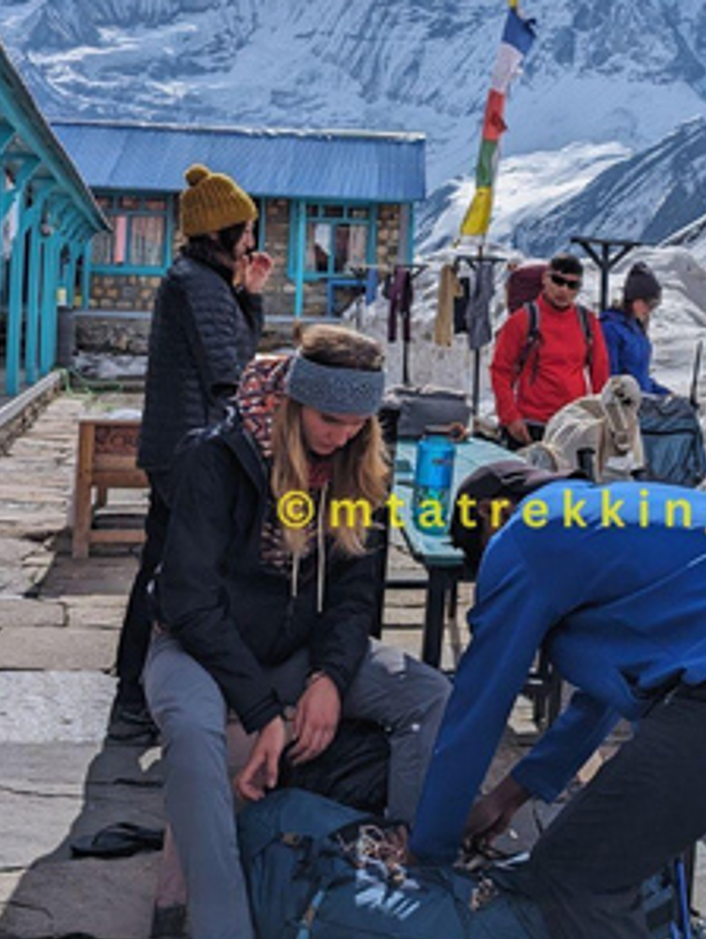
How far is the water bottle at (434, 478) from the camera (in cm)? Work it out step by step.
Opposite edges: (437, 432), (429, 534)
True size ~ 35.5 cm
Size in pixels = sqrt((437 - 429)**2 + (534 - 432)**2) = 102 px
Focal length ~ 1420 px
Distance from the camera = focal length * true size / size in pixels = 1420 * 35.5 / 102 = 494.2 cm
